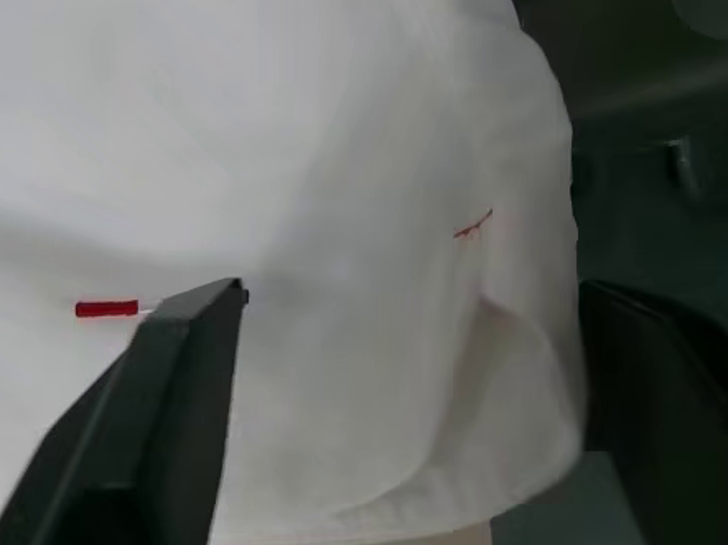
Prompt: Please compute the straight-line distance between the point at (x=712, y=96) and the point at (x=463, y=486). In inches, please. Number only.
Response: 8.7

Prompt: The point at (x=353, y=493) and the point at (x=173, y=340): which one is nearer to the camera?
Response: point at (x=173, y=340)

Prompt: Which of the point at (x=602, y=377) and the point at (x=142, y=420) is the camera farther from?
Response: point at (x=602, y=377)

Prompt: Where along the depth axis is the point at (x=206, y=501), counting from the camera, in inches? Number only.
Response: 3.1

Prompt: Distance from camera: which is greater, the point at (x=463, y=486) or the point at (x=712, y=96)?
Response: point at (x=712, y=96)

